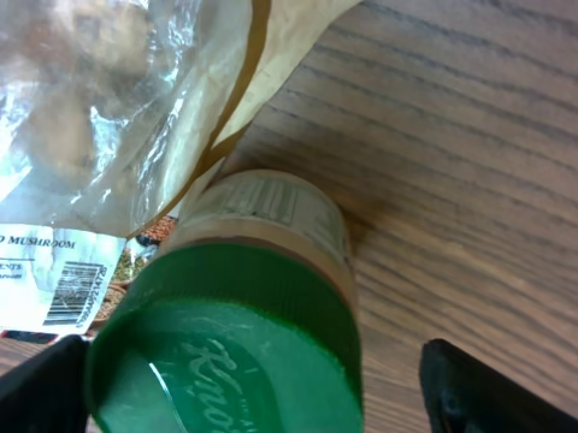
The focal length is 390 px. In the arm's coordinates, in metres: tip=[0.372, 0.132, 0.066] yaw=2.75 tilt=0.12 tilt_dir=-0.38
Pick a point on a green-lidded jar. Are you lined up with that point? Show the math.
Green-lidded jar: at (225, 353)
Going straight down, the gripper lands at: (265, 358)
Error right in the picture ≈ -0.006 m
Error up in the picture ≈ 0.016 m
Picture right, in the arm's axes = (cos(yaw), sin(yaw)) = (cos(2.75), sin(2.75)) = (-0.924, 0.382)
Picture up, in the arm's axes = (-sin(yaw), cos(yaw)) = (-0.382, -0.924)
Move = error right · picture right + error up · picture up = -0.006 · (-0.924, 0.382) + 0.016 · (-0.382, -0.924) = (-0.001, -0.017) m
New position = tip + move = (0.372, 0.132) + (-0.001, -0.017) = (0.371, 0.115) m
Length of the move = √((-0.001)² + (-0.017)²) = 0.017 m
Lined up (within 0.02 m)? 0.017 < 0.02, so yes
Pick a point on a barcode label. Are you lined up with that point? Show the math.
Barcode label: at (81, 272)
Going straight down, the gripper lands at: (265, 358)
Error right in the picture ≈ -0.065 m
Error up in the picture ≈ 0.000 m
Picture right, in the arm's axes = (cos(yaw), sin(yaw)) = (cos(2.75), sin(2.75)) = (-0.924, 0.382)
Picture up, in the arm's axes = (-sin(yaw), cos(yaw)) = (-0.382, -0.924)
Move = error right · picture right + error up · picture up = -0.065 · (-0.924, 0.382) + 0.000 · (-0.382, -0.924) = (0.060, -0.025) m
New position = tip + move = (0.372, 0.132) + (0.060, -0.025) = (0.432, 0.107) m
Length of the move = √(0.060² + (-0.025)²) = 0.065 m
Lined up (within 0.02 m)? 0.065 ≥ 0.02, so no
